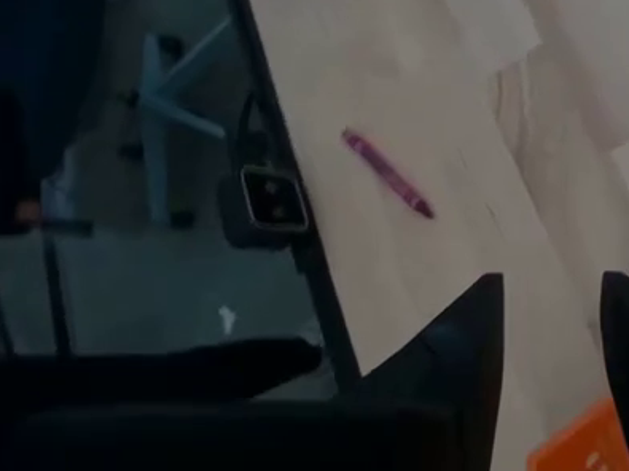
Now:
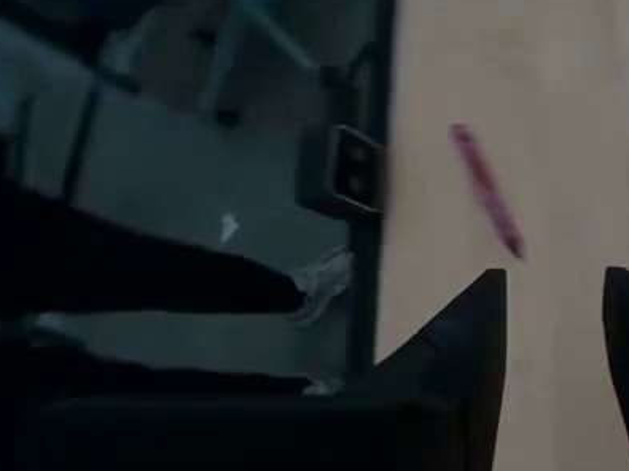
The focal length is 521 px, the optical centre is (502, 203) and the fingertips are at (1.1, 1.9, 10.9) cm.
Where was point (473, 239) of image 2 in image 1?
[392, 220]
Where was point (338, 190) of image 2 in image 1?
[261, 220]
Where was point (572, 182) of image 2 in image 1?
[450, 137]
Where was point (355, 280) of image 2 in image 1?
[313, 297]
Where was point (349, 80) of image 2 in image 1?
[245, 129]
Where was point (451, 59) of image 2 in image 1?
[322, 78]
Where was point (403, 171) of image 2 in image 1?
[319, 189]
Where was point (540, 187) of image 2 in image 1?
[427, 153]
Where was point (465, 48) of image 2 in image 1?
[329, 63]
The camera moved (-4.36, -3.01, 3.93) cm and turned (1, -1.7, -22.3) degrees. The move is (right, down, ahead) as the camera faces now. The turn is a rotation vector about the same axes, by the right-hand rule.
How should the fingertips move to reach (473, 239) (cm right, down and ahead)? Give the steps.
Match in image 1: (392, 220)
Lens distortion: small
Without the rotation = (392, 220) rotated by (-1, 1.7, 22.3) degrees = (408, 189)
Parallax in x = 408 - 473 = -65 px
Pixels from centre = 408 - 502 = -94 px
Depth = (focal length × move right - pixels from centre × move ahead) / parallax = (521 × (-4.36) - (-94) × 3.93) / (-65) = (-2271.56 - (-369.42)) / (-65) = -1902.14 / (-65) = 29.3 cm
Right of the camera = (x - centre x) × depth / focal length = (473 - 502) × 29.3 / 521 = -1.6 cm
Down from the camera = (y - centre y) × depth / focal length = (239 - 203) × 29.3 / 521 = 2.0 cm
Offset = (right, down, depth) - fingertips = (-1.6, 2.0, 29.3) - (1.1, 1.9, 10.9) = (-2.7, 0.1, 18.4) cm
Between the fingers? no
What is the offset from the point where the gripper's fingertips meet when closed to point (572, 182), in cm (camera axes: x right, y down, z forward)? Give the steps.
Match in image 1: (450, 137)
Lens distortion: small
Without the rotation = (450, 137) rotated by (-1, 1.7, 22.3) degrees = (492, 134)
Parallax in x = 492 - 572 = -80 px
Pixels from centre = 492 - 502 = -10 px
Depth = (focal length × move right - pixels from centre × move ahead) / parallax = (521 × (-4.36) - (-10) × 3.93) / (-80) = (-2271.56 - (-39.3)) / (-80) = -2232.26 / (-80) = 27.9 cm
Right of the camera = (x - centre x) × depth / focal length = (572 - 502) × 27.9 / 521 = 3.7 cm
Down from the camera = (y - centre y) × depth / focal length = (182 - 203) × 27.9 / 521 = -1.1 cm
Offset = (right, down, depth) - fingertips = (3.7, -1.1, 27.9) - (1.1, 1.9, 10.9) = (2.6, -3.0, 17.0) cm
Between the fingers? no
